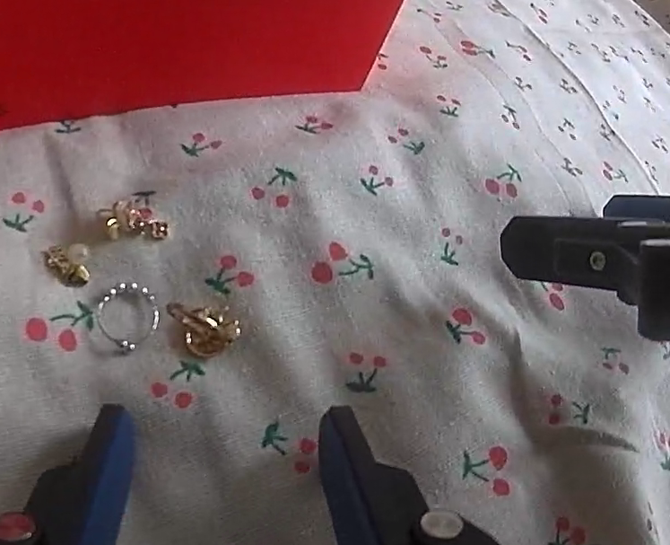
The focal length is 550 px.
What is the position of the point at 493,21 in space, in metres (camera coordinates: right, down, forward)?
(0.091, -0.134, 0.270)

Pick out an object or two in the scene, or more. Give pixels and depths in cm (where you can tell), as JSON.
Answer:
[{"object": "silver ring", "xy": [124, 320]}, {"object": "cherry-print sheet", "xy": [426, 431], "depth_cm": 13.3}]

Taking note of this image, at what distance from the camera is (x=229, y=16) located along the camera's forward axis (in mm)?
147

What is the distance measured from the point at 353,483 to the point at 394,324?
0.207ft

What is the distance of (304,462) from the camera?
12.1cm

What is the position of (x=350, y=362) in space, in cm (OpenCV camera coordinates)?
(0.4, 2.3, 13.9)

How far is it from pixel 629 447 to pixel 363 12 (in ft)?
0.52

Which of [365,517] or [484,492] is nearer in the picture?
[365,517]

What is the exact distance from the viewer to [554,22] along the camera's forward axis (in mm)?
306

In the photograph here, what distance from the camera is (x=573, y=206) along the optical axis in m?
0.20

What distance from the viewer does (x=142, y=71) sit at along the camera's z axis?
0.491 feet

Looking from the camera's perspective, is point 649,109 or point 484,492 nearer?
point 484,492

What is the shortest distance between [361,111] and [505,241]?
0.07 metres

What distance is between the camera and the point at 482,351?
0.501ft

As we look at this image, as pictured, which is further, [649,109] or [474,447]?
[649,109]

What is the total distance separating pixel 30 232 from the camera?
0.13m

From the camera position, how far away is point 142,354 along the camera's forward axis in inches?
4.85

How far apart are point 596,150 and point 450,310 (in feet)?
0.45
